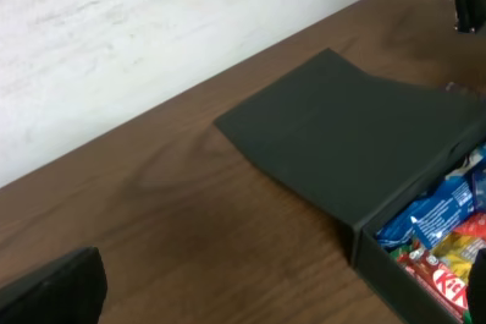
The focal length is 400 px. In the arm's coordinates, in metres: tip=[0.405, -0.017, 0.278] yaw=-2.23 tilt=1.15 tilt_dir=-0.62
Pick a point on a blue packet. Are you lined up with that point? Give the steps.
Blue packet: pixel (438, 212)
Spot straight below the gripper: below the image
Error right in the image ~ 0.123 m
Error up in the image ~ 0.135 m
Image right, in the arm's axes = (cos(yaw), sin(yaw)) = (cos(-2.23), sin(-2.23)) = (-0.612, -0.790)
Image up, in the arm's axes = (-sin(yaw), cos(yaw)) = (0.790, -0.612)
Move = error right * image right + error up * image up = 0.123 * (-0.612, -0.790) + 0.135 * (0.790, -0.612) = (0.031, -0.180) m
Target = tip + move = (0.405, -0.017) + (0.031, -0.180) = (0.436, -0.197) m
Length of the move = sqrt(0.031**2 + (-0.180)**2) = 0.183 m
Lined up (within 0.02 m)? 0.183 >= 0.02, so no
